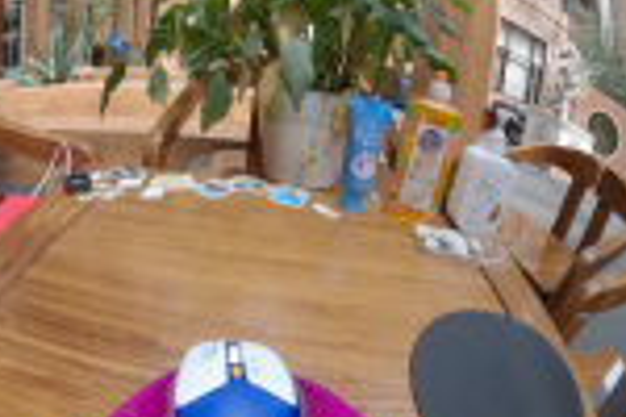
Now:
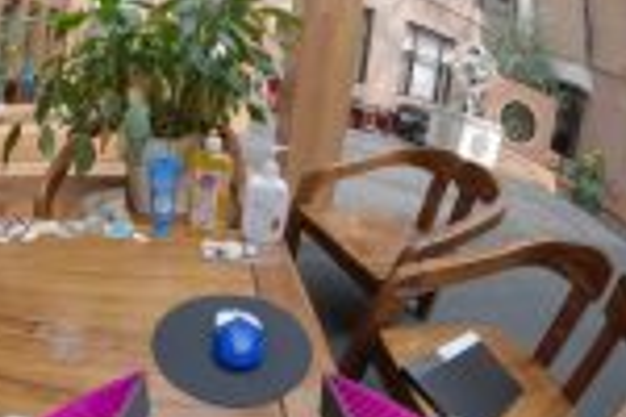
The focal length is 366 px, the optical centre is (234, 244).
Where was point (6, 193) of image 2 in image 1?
[96, 151]
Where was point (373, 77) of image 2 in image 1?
hidden
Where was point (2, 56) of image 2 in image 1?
[89, 19]
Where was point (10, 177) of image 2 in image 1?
[103, 132]
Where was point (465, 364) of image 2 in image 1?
[620, 397]
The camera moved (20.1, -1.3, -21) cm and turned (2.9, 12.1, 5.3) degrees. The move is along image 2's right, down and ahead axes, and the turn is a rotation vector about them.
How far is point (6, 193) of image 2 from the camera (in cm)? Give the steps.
Match in image 1: (96, 151)
Lens distortion: too large to triangulate
Estimated depth ≈ 162.3 cm
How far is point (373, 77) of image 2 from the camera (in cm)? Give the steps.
Match in image 1: hidden, so can't triangulate
Estimated depth ≈ 597.0 cm
